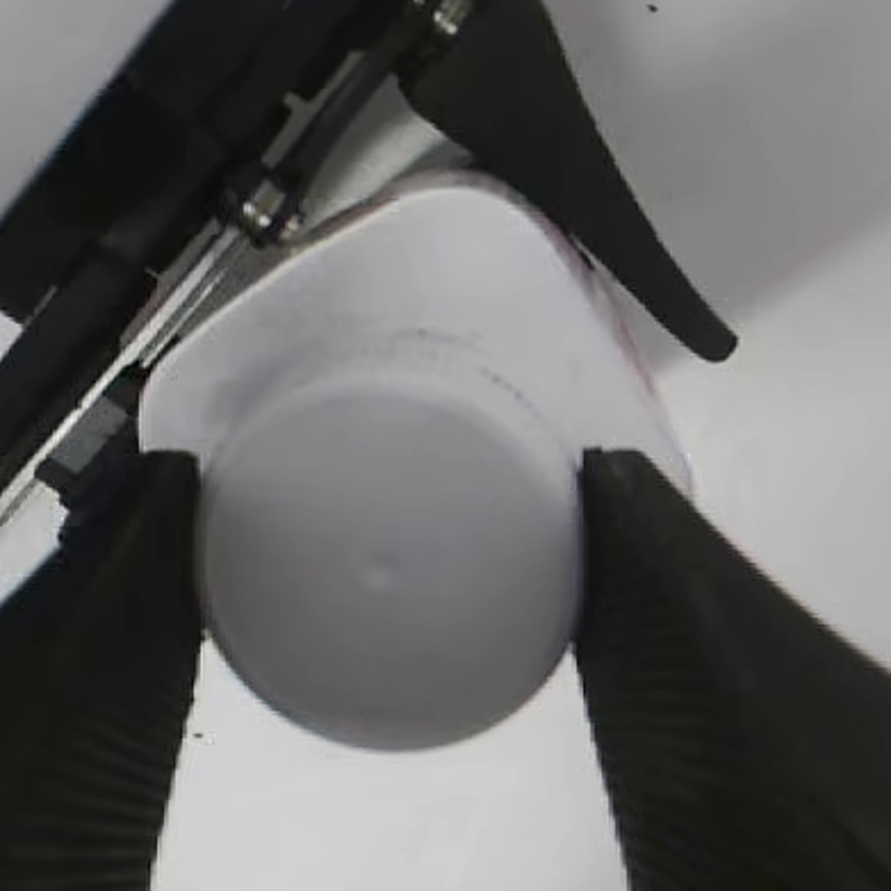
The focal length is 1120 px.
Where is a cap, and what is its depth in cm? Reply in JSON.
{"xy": [381, 584], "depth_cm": 10.4}
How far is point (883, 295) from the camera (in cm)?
21.6
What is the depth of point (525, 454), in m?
0.10
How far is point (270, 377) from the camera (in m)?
0.13
